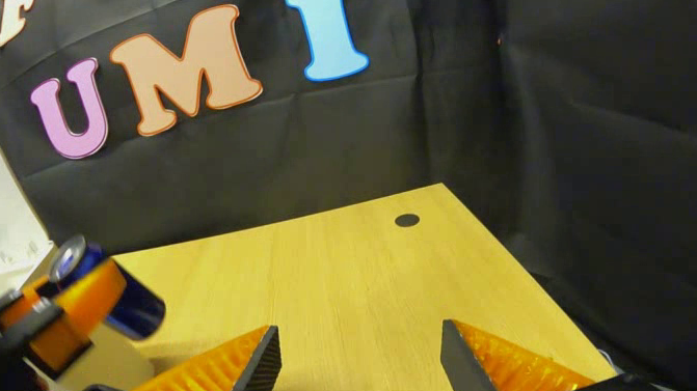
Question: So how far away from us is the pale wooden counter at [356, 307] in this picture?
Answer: 51.0 cm

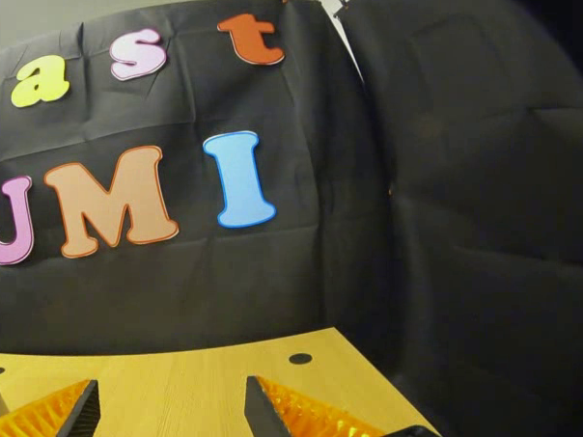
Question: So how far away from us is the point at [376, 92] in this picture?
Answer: 96.5 cm

